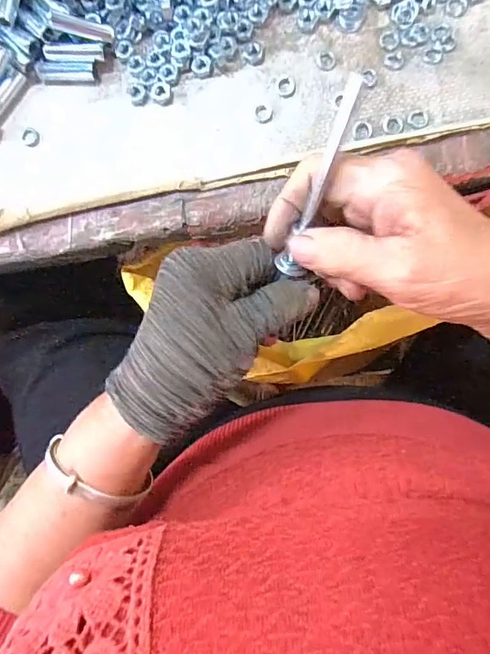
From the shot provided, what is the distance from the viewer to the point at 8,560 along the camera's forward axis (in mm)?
242

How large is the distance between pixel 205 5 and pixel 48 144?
14.9 cm

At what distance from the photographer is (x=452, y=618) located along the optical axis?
159 millimetres

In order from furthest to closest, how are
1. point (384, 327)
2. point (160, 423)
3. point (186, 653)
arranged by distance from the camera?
point (384, 327) > point (160, 423) > point (186, 653)

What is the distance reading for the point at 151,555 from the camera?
0.195 m

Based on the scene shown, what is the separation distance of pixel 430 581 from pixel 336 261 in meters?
0.135

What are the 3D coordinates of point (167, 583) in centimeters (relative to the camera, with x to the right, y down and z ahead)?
(-3.0, 10.1, 18.1)

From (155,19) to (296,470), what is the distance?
0.318m

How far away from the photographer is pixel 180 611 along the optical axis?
17.1cm

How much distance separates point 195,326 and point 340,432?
0.115 metres

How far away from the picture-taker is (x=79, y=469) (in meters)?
0.240

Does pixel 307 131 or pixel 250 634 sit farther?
pixel 307 131

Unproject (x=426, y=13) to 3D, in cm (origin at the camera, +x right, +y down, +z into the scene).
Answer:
(12.4, -21.4, 29.5)

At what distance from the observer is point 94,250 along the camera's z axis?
330 millimetres

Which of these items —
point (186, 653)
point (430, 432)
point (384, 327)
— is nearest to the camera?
point (186, 653)

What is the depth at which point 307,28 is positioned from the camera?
30.6cm

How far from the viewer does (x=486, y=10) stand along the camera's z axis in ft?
0.956

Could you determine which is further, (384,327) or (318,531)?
(384,327)

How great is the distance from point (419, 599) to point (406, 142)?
0.264m

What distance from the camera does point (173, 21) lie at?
12.08 inches

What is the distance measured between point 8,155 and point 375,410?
319 mm

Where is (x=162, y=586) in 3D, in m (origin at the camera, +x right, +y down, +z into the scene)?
(-0.032, 0.102, 0.181)

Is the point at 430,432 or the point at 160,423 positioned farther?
the point at 430,432
